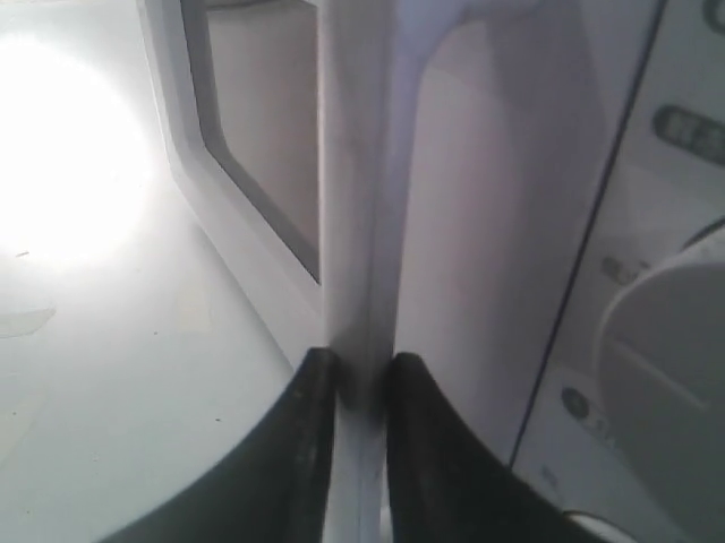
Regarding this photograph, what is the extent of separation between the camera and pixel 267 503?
6.5cm

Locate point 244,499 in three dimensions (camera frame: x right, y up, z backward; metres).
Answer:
(-0.014, -0.030, -0.066)

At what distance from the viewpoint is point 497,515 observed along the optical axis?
65 mm

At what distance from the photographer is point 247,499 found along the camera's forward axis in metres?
0.066

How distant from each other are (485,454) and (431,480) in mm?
12

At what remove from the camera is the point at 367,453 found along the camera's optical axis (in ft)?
0.378

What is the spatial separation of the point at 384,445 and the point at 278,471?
4.8cm

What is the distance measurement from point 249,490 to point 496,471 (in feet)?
0.108

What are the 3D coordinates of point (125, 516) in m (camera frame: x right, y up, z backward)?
(-0.089, -0.102, -0.213)

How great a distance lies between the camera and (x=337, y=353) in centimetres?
11.0

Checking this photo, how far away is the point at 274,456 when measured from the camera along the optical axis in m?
0.077

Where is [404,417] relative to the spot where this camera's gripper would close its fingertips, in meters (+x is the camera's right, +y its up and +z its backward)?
(0.008, 0.004, 0.029)

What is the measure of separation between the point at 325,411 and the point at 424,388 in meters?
0.018

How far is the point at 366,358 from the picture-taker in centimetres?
10.7

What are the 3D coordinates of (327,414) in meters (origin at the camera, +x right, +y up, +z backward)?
(-0.006, -0.029, -0.096)

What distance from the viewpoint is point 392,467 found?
0.329ft

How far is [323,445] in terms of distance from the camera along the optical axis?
3.57 inches
